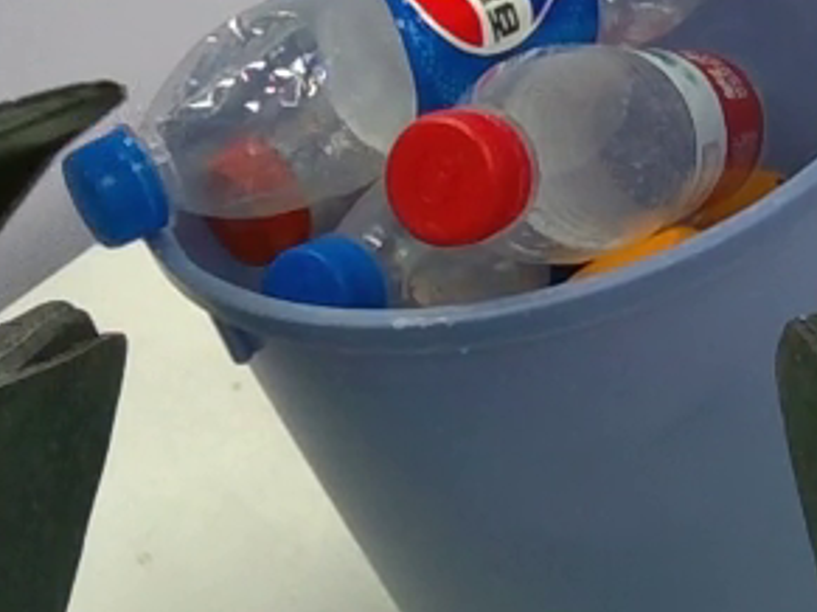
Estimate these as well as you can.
<question>Which way should a wrist camera swing, left or right, to re-center its view from the red cap located at x=456, y=161 to the bottle located at x=256, y=138?</question>
<answer>Left</answer>
<question>Would it be a mistake to describe the red cap located at x=456, y=161 as being to the right of the bottle located at x=256, y=138 in this photo?</question>
<answer>No</answer>
<question>Which image half, left or right, should the arm drop a lid in so it shares a side with the part of the bin located at x=540, y=433?</question>
<answer>Right</answer>
<question>Is the bin located at x=540, y=433's pixel x-coordinate greater than half the image width?</question>
<answer>Yes</answer>
